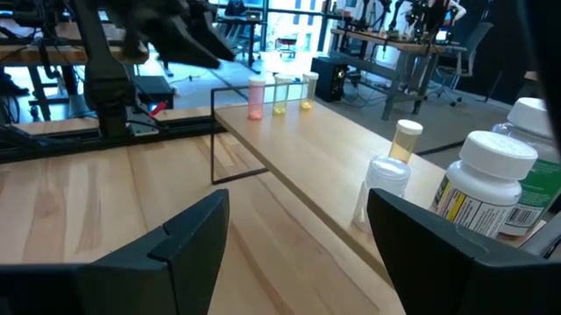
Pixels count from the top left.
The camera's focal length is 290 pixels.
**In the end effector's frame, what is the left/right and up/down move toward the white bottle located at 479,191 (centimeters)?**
Right 12.7 centimeters and down 3.6 centimeters.

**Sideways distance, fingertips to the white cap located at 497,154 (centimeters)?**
Right 13.3 centimeters.

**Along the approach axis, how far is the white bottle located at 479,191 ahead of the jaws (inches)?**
Approximately 3.0 inches.

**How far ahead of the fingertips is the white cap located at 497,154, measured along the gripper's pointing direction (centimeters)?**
Approximately 7.8 centimeters.

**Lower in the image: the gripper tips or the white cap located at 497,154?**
The gripper tips.

